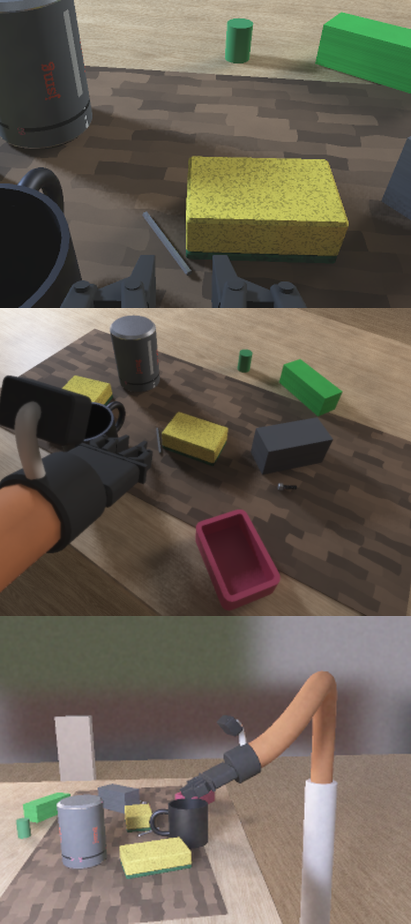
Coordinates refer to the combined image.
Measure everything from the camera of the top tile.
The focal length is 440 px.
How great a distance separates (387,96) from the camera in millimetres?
401

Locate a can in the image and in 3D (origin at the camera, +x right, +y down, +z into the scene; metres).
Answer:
(26, 54), at (-0.114, -0.063, 0.276)

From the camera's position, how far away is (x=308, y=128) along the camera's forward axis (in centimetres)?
35.8

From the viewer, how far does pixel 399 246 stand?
0.26 m

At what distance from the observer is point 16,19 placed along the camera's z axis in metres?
0.26

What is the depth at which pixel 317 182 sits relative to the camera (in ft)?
0.84

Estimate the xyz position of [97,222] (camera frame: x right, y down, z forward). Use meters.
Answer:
(-0.068, 0.043, 0.270)

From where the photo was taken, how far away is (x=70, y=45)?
0.29 m

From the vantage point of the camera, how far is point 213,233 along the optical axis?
23.5cm

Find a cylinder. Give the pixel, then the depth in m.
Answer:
(238,41), 0.432 m

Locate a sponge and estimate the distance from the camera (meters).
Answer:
(264,210), 0.237 meters

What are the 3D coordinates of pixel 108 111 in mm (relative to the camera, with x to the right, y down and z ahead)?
(-83, -36, 369)

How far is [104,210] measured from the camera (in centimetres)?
27.8
